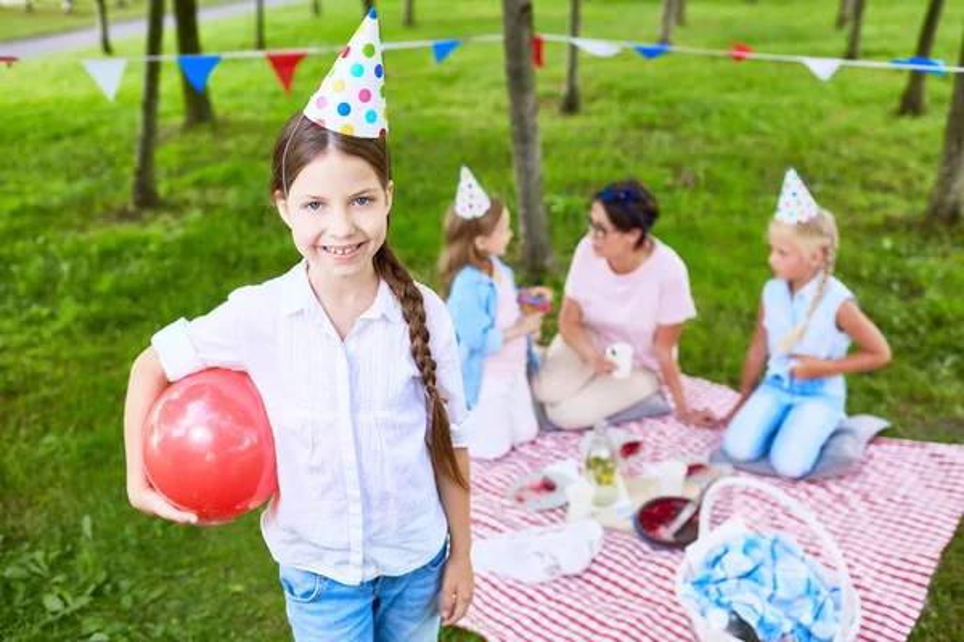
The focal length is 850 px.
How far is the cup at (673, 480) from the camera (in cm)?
373.0
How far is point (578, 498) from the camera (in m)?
3.635
